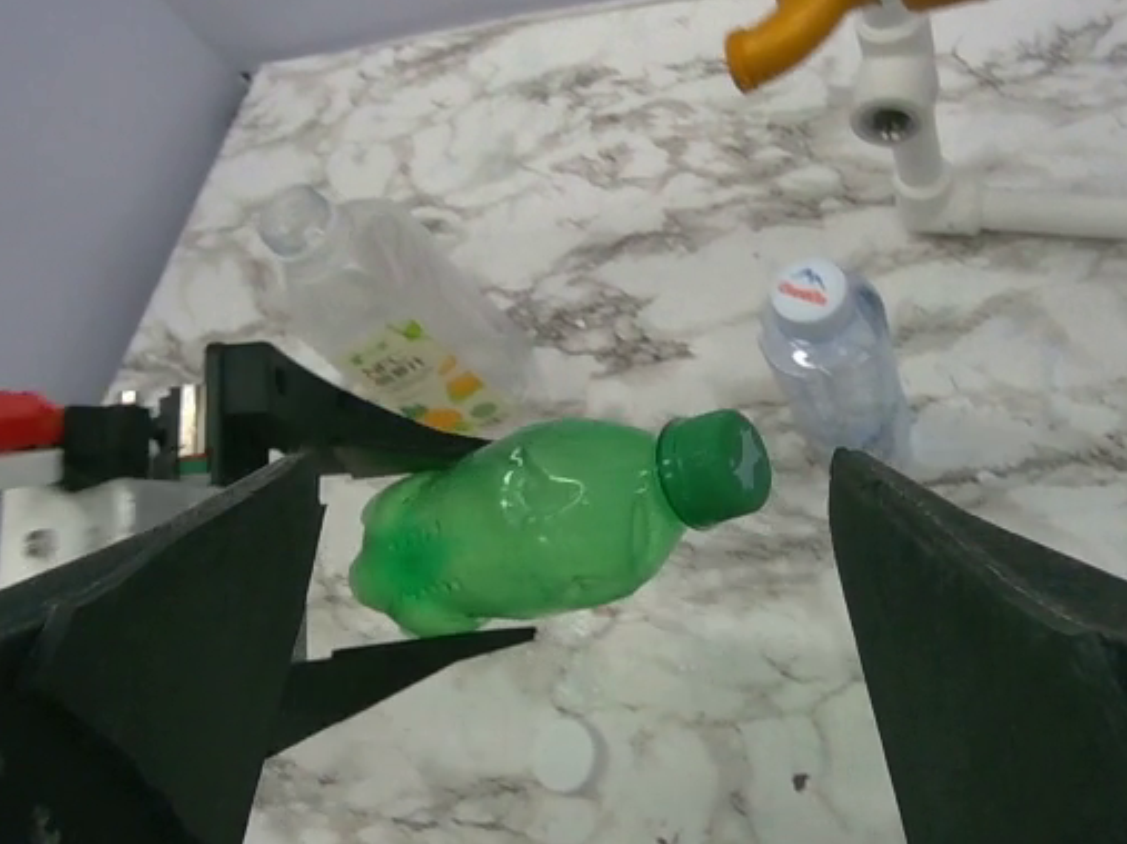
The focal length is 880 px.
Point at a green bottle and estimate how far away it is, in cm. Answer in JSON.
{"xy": [565, 511], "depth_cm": 25.2}
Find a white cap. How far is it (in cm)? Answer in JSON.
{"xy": [812, 287], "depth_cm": 35.4}
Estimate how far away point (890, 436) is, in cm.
43.9
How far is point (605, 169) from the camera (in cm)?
67.3
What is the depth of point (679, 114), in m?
0.670
